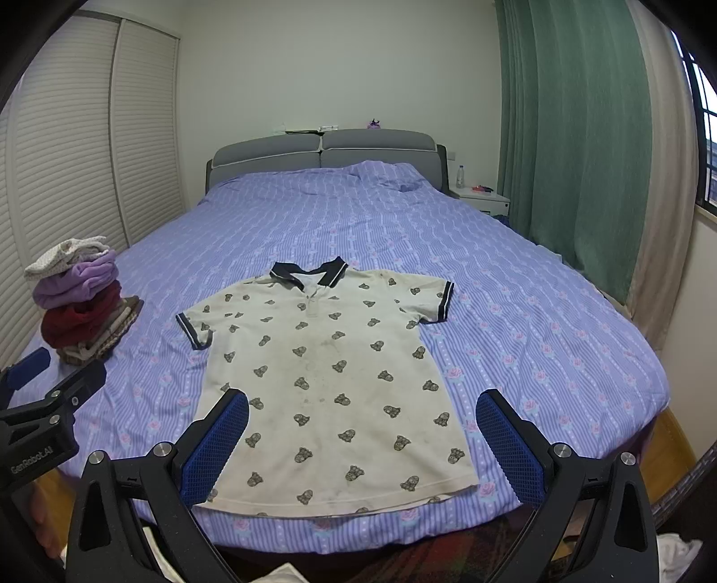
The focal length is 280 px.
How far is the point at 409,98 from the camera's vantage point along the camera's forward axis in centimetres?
180.1

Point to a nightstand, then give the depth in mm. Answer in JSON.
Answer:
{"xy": [481, 199], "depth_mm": 2079}

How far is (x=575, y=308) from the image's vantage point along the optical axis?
0.48 meters

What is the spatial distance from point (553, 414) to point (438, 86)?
2498mm

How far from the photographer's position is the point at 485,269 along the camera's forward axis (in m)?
0.62

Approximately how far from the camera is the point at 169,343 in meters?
0.42

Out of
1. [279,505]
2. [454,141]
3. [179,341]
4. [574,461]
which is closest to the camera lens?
[574,461]

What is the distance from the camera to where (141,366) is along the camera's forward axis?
0.38 metres

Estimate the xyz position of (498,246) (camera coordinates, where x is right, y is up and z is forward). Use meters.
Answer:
(0.407, 0.186, 0.740)

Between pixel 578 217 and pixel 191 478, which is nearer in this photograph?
pixel 191 478

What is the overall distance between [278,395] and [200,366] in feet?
0.52

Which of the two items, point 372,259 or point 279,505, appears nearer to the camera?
point 279,505

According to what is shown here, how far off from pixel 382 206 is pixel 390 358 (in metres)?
0.85

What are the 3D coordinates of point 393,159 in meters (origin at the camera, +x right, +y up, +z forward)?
(0.233, 1.098, 1.826)

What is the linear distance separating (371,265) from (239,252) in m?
0.39

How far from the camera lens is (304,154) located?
1815 millimetres

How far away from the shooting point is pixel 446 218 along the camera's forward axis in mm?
968

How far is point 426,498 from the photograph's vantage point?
0.838ft
